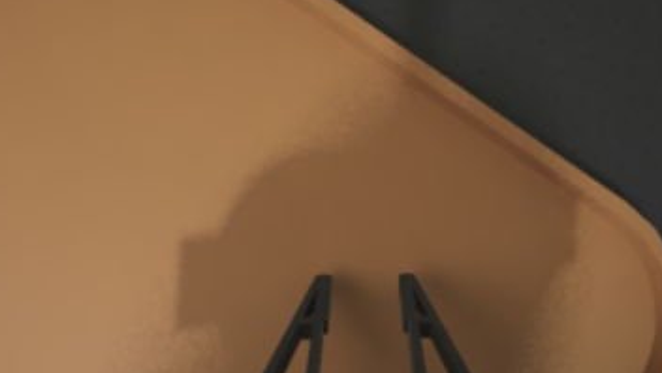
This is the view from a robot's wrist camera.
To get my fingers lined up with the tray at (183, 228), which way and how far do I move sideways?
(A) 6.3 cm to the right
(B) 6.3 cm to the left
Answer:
B
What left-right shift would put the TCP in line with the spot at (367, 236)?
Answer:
0.1 cm to the right
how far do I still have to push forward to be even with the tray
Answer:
0.8 cm
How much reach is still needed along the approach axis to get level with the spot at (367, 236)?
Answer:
1.6 cm
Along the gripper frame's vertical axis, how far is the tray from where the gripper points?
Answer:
1.7 cm up
